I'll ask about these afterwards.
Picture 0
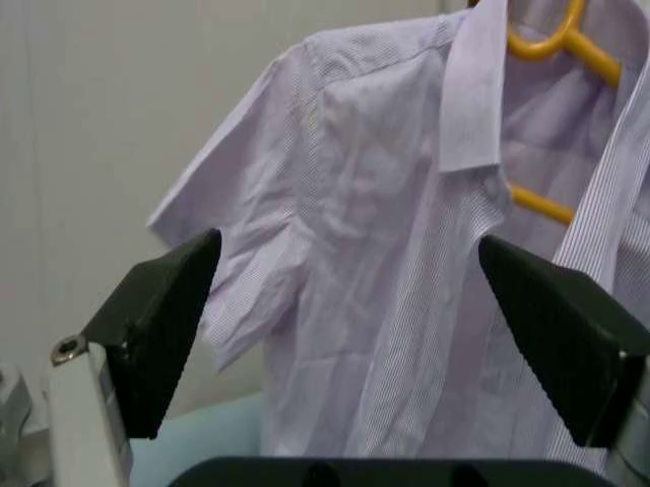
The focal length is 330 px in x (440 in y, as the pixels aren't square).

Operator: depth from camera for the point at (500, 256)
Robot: Close to 0.114 m.
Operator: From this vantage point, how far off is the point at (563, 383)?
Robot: 0.089 m or so.
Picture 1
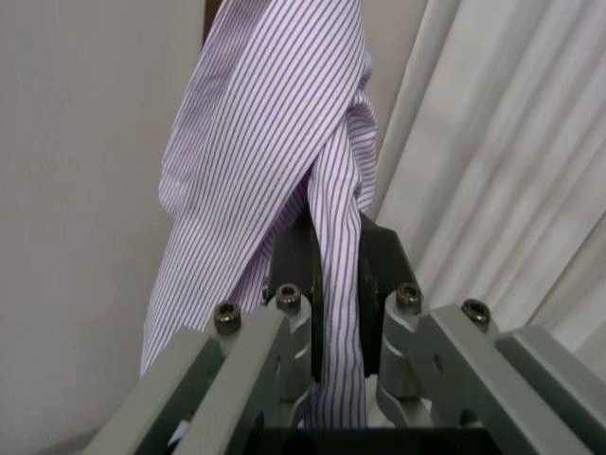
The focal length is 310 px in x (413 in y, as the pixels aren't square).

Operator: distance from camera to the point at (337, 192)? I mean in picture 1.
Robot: 0.117 m.
